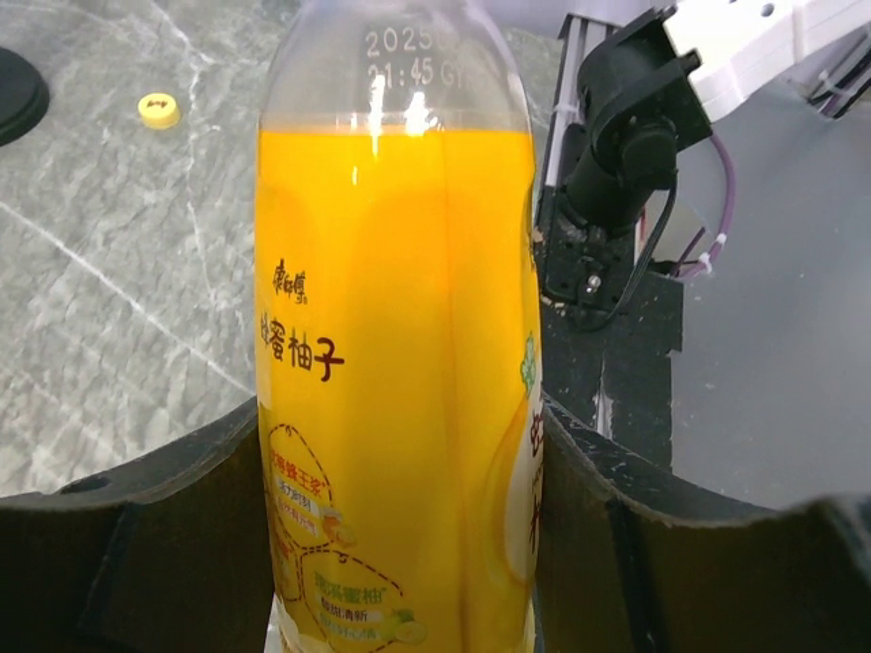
**Question:** Tell me the width of the small yellow cap at (158, 108) in the real world. Use mm.
**Answer:** 31

**Question:** which one closer to camera, the small yellow cap at (158, 108) or the bottle at (398, 339)?
**Answer:** bottle

